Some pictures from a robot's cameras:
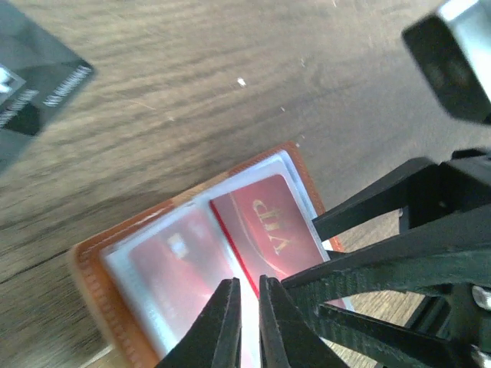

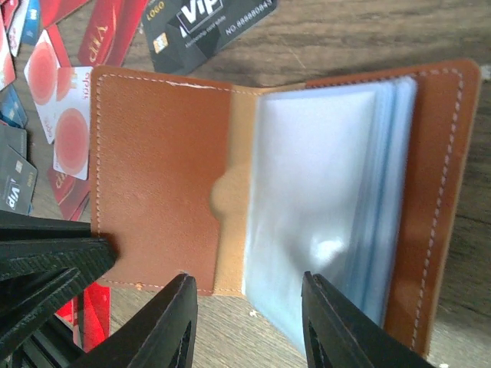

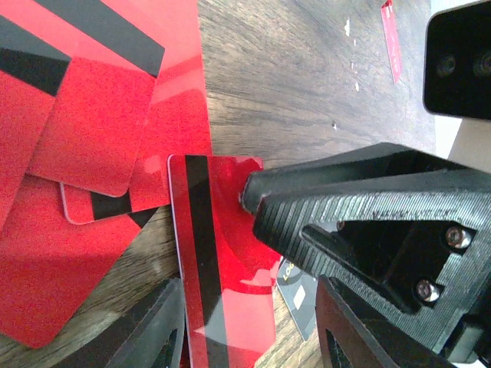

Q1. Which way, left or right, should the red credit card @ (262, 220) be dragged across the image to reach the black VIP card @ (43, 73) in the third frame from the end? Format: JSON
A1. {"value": "left"}

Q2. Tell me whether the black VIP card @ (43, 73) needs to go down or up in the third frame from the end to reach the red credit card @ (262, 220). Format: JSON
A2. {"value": "down"}

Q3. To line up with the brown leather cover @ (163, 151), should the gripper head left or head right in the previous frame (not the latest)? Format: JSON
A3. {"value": "left"}

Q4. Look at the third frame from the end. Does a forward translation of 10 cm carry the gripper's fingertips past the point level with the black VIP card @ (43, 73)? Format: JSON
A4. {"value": true}

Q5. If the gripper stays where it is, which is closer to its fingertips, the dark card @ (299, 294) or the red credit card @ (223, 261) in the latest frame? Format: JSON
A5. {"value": "red credit card"}

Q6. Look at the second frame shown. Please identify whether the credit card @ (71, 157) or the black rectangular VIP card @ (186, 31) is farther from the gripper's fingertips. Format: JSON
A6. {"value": "credit card"}

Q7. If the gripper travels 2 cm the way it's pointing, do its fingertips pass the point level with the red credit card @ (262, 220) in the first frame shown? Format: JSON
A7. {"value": false}

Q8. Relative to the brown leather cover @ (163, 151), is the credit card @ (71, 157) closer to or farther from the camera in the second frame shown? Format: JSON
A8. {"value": "farther"}

